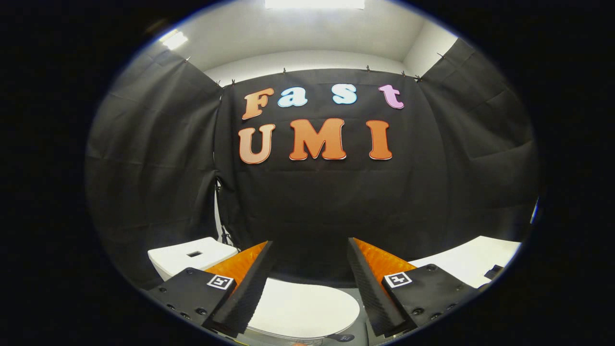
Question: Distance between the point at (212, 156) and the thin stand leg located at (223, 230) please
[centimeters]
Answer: 73.9cm.

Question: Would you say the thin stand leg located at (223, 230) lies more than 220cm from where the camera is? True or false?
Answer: False.

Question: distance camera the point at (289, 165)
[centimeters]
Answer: 100.0cm.

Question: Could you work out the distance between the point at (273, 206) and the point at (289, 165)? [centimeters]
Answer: 33.1cm.

